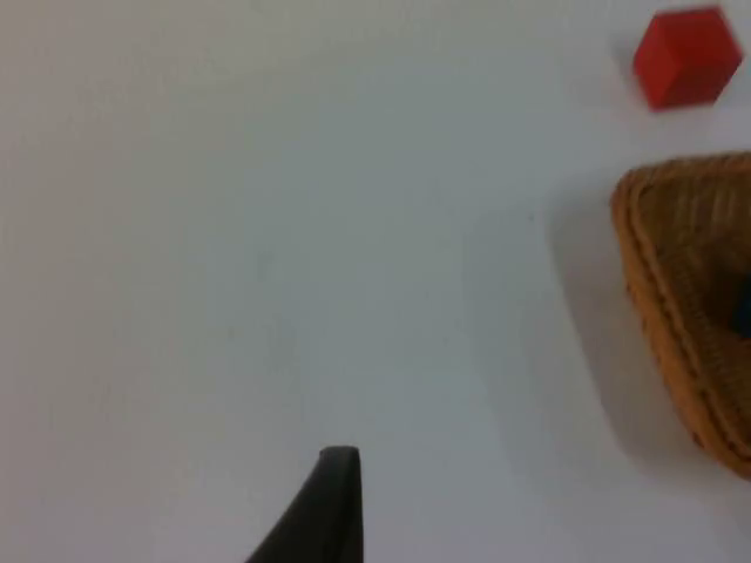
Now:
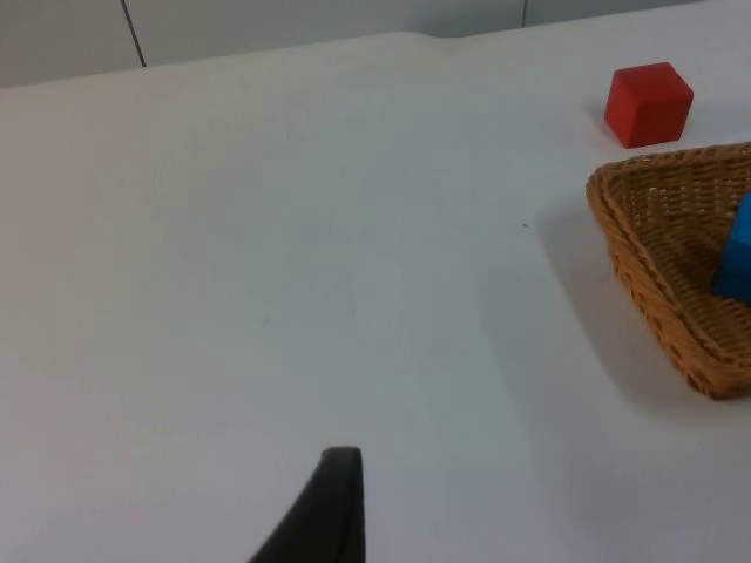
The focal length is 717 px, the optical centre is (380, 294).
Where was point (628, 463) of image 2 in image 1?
[620, 530]
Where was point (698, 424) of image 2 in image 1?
[697, 485]
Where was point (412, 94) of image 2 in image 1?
[408, 12]
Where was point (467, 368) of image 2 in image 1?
[456, 404]
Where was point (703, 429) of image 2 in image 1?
[702, 492]
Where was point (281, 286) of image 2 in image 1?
[248, 283]
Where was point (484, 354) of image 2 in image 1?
[475, 387]
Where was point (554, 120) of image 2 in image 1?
[574, 65]
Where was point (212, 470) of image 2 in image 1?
[172, 523]
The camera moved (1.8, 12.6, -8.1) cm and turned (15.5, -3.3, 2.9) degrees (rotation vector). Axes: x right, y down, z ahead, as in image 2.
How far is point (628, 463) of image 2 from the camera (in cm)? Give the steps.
Same point in image 1: (620, 530)
Lens distortion: small
Corrected for the turn = (620, 530) rotated by (-15.5, 3.3, -2.9) degrees = (724, 765)
Disparity in y = 765 − 463 = 302 px
Pixels from centre = 765 − 294 = 471 px
Depth = (focal length × move down − pixels from centre × move ahead) / disparity = (717 × 12.6 − 471 × (-8.1)) / 302 = (9034.2 − (-3815.1)) / 302 = 12849.3 / 302 = 42.5 cm
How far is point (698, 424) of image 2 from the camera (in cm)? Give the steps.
Same point in image 1: (697, 485)
Lens distortion: small
Corrected for the turn = (697, 485) rotated by (-15.5, 3.3, -2.9) degrees = (806, 704)
Disparity in y = 704 − 424 = 280 px
Pixels from centre = 704 − 294 = 410 px
Depth = (focal length × move down − pixels from centre × move ahead) / disparity = (717 × 12.6 − 410 × (-8.1)) / 280 = (9034.2 − (-3321)) / 280 = 12355.2 / 280 = 44.1 cm
